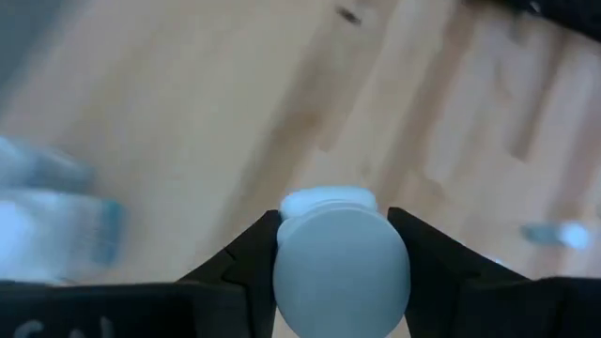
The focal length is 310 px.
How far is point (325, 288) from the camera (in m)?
0.084
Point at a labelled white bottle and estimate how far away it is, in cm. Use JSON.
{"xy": [341, 268], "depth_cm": 8.4}
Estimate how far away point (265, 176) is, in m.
0.383
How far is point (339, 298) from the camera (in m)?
0.085
